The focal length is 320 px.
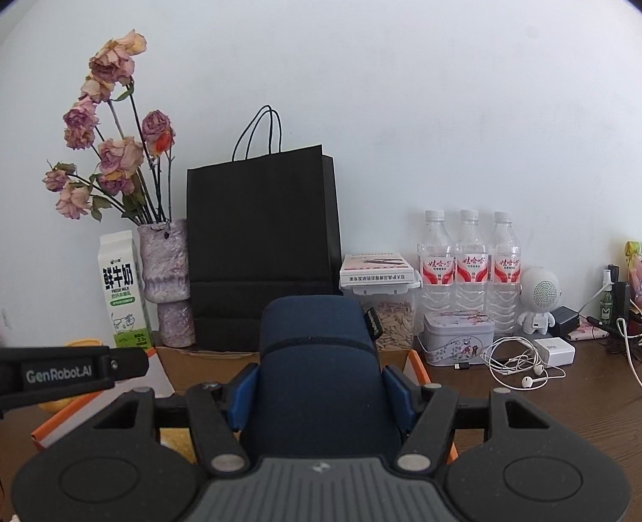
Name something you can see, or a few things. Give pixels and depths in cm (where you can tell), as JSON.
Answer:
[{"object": "plain white wall", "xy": [450, 116], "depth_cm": 50.4}, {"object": "dark brown wooden desk", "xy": [598, 414]}, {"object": "patterned tin", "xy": [458, 339], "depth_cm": 41.7}, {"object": "small white robot-shaped speaker", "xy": [539, 299], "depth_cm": 44.7}, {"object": "dark navy pouch", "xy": [318, 363], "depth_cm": 12.4}]

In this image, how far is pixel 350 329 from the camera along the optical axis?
0.144 meters

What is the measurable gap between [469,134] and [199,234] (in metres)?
0.511

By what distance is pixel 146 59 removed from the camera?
608mm

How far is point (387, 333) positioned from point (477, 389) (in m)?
0.158

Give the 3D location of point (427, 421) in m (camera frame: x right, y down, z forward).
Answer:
(0.027, 0.039, 0.068)

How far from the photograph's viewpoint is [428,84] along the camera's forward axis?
0.503 meters

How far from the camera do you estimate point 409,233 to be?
0.545 metres

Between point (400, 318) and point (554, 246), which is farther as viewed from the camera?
point (554, 246)

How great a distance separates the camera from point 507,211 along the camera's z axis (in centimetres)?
50.2

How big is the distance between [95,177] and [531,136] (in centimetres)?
85.0

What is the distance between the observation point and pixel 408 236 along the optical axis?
54.6cm

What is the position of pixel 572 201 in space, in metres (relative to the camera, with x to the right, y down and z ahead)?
(0.490, -0.132, 0.467)

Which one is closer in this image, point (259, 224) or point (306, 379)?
point (306, 379)

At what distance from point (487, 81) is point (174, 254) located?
67.1 cm

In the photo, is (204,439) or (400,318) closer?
(204,439)

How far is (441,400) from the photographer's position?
0.262 feet

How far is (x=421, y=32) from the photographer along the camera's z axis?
489mm
